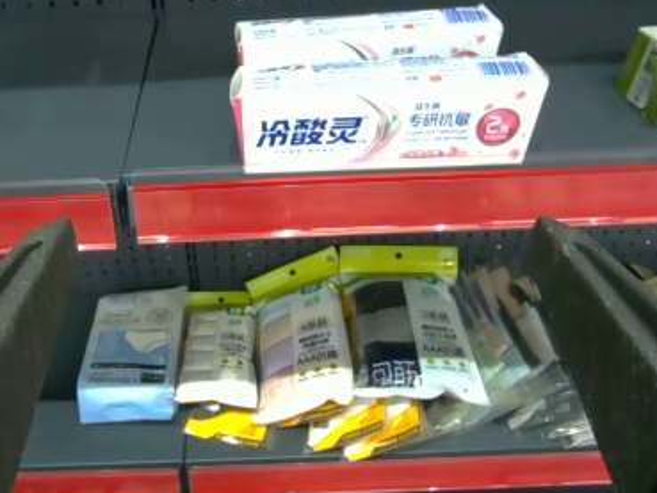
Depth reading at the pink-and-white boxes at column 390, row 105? Somewhere near 35.3 cm.
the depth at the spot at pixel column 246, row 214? Its depth is about 37.0 cm.
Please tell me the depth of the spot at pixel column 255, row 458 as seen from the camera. I'd estimate 68.5 cm.
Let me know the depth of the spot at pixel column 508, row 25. The camera is 60.0 cm from the spot at pixel column 508, row 25.
